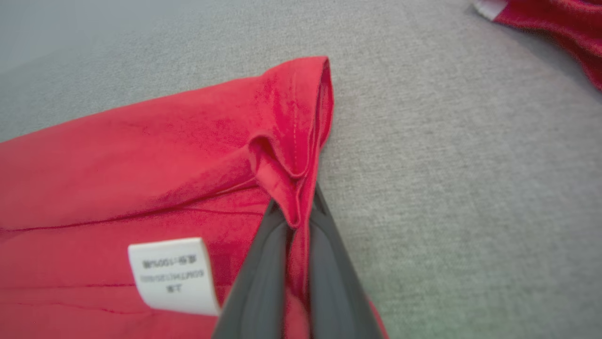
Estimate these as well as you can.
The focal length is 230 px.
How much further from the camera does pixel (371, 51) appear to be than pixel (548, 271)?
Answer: 66 mm
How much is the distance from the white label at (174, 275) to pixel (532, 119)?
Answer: 158 mm
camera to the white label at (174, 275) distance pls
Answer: 69 mm
